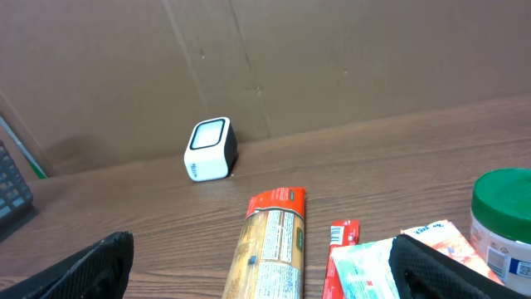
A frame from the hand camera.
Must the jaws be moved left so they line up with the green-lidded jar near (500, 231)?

no

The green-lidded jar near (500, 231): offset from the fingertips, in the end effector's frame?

17.9 centimetres to the right, 6.9 centimetres down and 8.7 centimetres forward

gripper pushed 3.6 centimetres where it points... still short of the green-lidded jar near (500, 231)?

yes

